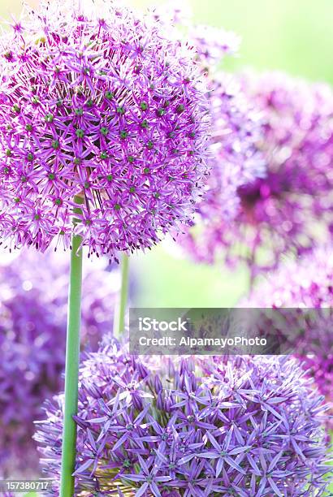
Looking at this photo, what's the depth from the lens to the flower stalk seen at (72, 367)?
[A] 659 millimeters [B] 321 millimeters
A
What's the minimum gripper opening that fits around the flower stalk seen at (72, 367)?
6 millimeters
